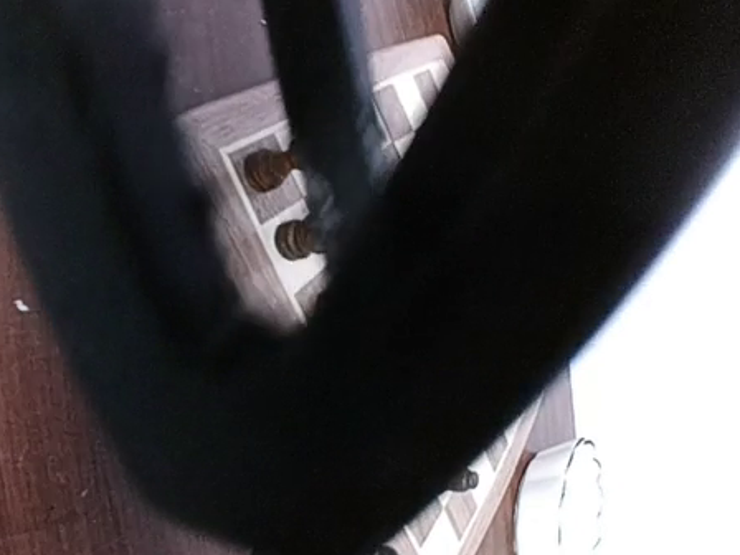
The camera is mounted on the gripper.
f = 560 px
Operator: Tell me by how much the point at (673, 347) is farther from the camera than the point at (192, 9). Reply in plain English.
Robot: The depth of the point at (673, 347) minus the depth of the point at (192, 9) comes out to 320 millimetres.
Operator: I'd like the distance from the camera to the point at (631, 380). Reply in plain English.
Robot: From where the picture was taken, the point at (631, 380) is about 578 millimetres away.
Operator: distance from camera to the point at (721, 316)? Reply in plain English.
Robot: From where the picture was taken, the point at (721, 316) is about 523 millimetres away.
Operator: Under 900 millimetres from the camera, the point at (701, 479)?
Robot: Yes
